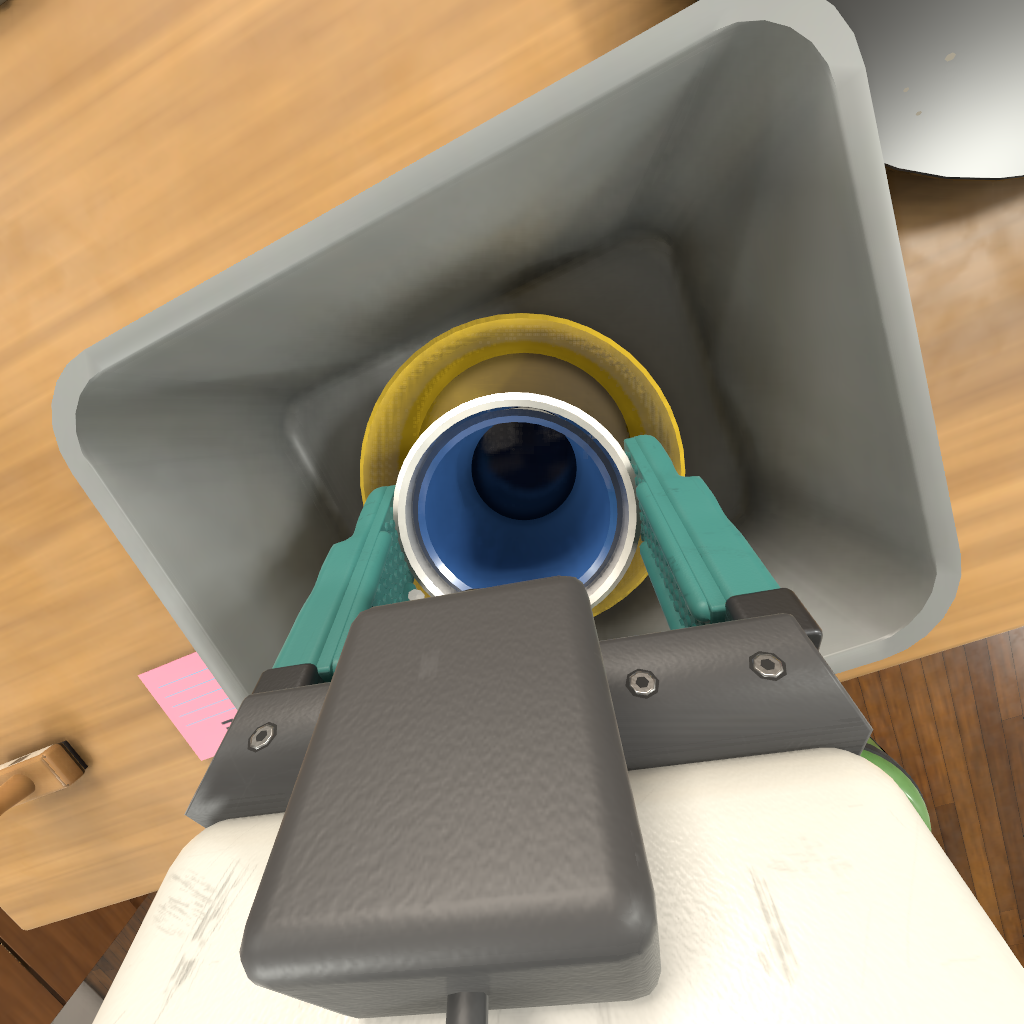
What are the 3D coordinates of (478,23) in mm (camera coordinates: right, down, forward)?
(-15, -216, 195)

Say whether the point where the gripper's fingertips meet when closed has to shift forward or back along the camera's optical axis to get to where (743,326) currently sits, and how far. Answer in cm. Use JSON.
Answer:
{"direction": "forward", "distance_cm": 2.7}

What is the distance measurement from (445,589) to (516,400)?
0.225ft

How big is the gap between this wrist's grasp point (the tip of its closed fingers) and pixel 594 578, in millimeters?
40

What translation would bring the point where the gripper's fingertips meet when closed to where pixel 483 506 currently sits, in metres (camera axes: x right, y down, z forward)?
(-0.016, 0.003, 0.072)

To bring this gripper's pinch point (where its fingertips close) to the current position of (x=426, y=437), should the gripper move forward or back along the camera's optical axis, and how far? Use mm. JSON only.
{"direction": "back", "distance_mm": 23}

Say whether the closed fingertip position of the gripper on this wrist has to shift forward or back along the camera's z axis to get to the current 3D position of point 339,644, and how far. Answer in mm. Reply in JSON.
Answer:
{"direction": "back", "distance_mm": 60}

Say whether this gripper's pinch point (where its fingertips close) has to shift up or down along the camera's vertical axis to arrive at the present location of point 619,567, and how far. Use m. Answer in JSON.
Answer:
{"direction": "down", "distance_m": 0.024}

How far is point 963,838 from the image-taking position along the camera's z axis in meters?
1.286

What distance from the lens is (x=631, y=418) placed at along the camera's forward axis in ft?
0.716

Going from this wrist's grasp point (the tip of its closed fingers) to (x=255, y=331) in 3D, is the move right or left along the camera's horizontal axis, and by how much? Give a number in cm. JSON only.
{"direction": "left", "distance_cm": 9.2}

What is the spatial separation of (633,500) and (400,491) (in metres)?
0.073

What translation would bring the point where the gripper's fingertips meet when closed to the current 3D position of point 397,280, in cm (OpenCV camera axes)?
(-4.3, -7.9, 0.5)

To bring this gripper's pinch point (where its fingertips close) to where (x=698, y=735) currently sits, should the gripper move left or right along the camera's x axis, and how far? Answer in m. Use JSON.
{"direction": "right", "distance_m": 0.023}

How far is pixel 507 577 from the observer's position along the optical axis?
172 mm

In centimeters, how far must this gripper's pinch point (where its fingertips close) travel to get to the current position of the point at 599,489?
3.1

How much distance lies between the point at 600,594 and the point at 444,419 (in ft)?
0.248

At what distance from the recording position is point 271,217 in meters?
0.220

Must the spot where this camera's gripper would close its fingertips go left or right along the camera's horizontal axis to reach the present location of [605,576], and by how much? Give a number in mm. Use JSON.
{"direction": "right", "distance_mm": 30}

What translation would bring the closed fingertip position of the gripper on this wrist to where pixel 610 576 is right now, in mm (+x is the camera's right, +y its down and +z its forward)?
(31, 27, -13)
